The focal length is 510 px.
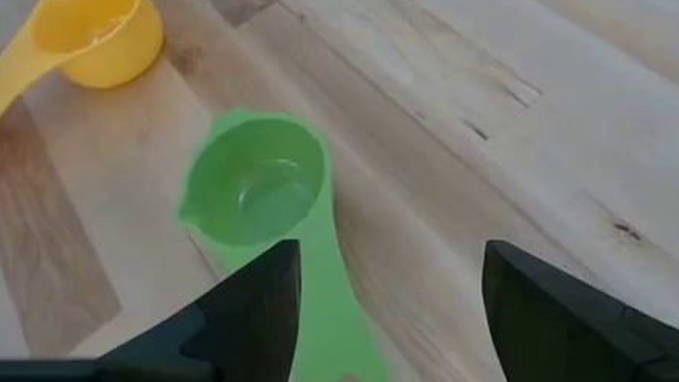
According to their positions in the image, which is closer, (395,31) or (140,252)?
(140,252)

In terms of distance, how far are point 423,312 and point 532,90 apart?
123 millimetres

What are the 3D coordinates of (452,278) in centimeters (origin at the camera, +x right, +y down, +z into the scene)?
(4.8, 3.7, 21.2)

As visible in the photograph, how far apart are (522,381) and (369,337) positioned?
0.103 meters

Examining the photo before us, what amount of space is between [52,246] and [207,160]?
0.106 metres

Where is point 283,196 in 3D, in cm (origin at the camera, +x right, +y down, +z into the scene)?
(-2.7, 0.2, 24.2)

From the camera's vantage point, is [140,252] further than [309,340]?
Yes

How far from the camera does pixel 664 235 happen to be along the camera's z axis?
201mm

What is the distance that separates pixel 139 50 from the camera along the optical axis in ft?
0.976

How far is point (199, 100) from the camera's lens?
29.1 centimetres

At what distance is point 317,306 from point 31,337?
0.150 metres

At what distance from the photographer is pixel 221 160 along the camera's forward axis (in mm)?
233

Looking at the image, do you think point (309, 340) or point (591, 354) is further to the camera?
point (309, 340)

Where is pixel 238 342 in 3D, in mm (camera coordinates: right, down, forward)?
(-13, 19, 65)

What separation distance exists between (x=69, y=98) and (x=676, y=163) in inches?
13.16

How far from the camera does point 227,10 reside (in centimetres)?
32.3

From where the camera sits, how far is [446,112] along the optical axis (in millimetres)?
250

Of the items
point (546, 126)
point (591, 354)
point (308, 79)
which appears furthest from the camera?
point (308, 79)

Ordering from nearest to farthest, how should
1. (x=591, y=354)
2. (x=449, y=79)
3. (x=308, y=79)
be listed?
(x=591, y=354) < (x=449, y=79) < (x=308, y=79)

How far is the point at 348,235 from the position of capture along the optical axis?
23.1 cm

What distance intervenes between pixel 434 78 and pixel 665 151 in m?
0.112

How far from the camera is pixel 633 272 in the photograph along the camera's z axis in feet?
0.645

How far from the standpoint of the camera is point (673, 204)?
20.5 cm
